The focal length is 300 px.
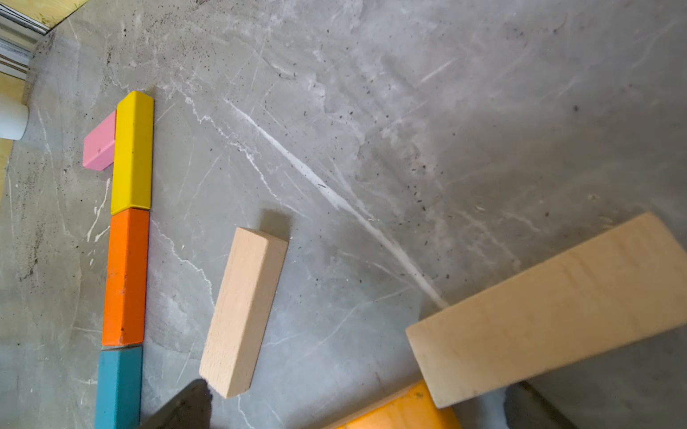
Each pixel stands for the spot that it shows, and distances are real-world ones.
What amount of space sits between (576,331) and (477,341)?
0.085 ft

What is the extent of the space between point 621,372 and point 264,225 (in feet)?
0.52

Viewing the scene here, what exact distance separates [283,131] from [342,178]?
2.03 inches

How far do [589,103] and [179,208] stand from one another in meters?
0.23

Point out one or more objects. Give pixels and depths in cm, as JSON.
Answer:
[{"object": "propped tan bar", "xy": [561, 309], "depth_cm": 8.2}]

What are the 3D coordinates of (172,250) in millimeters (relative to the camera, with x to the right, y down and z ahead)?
(-121, 24, 215)

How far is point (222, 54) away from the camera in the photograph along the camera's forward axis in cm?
22.0

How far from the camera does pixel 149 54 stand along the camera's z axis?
11.18 inches

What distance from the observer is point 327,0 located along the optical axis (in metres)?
0.17

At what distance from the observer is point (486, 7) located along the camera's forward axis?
0.13 meters

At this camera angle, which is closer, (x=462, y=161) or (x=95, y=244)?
(x=462, y=161)

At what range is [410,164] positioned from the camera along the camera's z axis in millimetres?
131

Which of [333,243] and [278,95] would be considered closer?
[333,243]

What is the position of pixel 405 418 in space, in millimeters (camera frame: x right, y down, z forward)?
(21, 64, 98)

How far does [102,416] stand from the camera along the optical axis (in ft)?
0.66

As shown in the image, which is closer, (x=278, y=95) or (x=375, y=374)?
(x=375, y=374)

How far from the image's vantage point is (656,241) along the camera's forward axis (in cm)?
7.4

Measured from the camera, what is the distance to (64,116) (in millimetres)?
383
